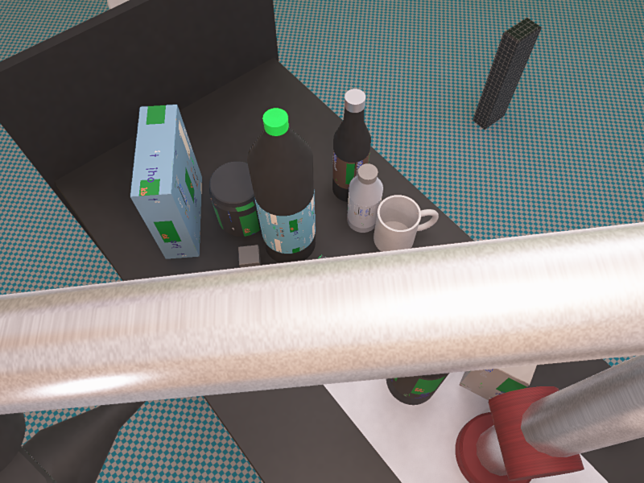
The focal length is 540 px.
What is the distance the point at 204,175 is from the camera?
99.2cm

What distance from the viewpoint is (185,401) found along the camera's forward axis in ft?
5.591

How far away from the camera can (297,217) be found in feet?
2.555

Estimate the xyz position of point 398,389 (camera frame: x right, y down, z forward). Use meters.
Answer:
(0.107, 0.206, 0.750)

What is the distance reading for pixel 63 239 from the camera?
1989mm

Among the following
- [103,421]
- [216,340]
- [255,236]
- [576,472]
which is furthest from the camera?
[255,236]

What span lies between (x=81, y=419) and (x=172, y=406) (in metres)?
1.235

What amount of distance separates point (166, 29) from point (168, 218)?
34.8cm

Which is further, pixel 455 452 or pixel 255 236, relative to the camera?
pixel 255 236

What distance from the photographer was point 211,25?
97.1 cm

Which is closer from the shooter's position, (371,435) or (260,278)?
(260,278)

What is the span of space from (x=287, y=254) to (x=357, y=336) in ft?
2.104

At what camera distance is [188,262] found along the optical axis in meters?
0.906

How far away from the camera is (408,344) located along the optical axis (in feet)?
0.766

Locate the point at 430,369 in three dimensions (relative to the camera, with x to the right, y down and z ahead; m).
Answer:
(0.049, 0.058, 0.243)

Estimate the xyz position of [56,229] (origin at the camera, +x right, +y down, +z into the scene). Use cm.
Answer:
(-98.9, -4.4, 200.9)

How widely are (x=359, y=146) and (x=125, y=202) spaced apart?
43.7 centimetres

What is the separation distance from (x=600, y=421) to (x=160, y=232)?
2.077 feet

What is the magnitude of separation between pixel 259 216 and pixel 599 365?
1.843 ft

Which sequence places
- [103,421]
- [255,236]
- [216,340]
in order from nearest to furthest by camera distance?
1. [216,340]
2. [103,421]
3. [255,236]

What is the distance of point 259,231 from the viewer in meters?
0.933

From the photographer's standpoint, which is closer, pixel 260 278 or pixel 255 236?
pixel 260 278

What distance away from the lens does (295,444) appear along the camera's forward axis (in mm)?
765
